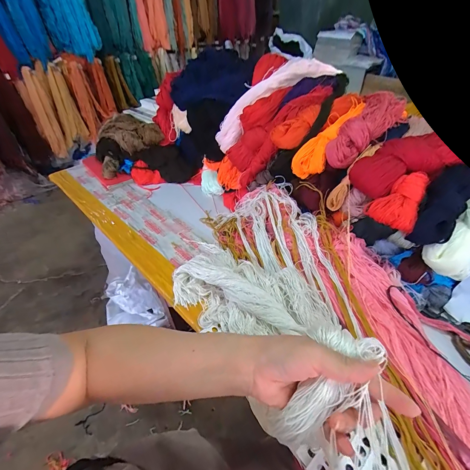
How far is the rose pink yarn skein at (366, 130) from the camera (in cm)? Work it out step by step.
Endpoints: (326, 161), (404, 98)
Physical size ≈ 22.4 cm
Apparent size = √((404 - 326)² + (161 - 98)²) = 100 px
Focal length ≈ 260 px
Depth = focal length · physical size / apparent size = 260 · 22.4 / 100 = 58.2 cm
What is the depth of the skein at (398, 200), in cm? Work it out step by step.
Endpoints: (418, 171), (395, 229)
Physical size ≈ 12.1 cm
Apparent size = √((418 - 395)² + (229 - 171)²) = 62 px
Depth = focal length · physical size / apparent size = 260 · 12.1 / 62 = 50.7 cm
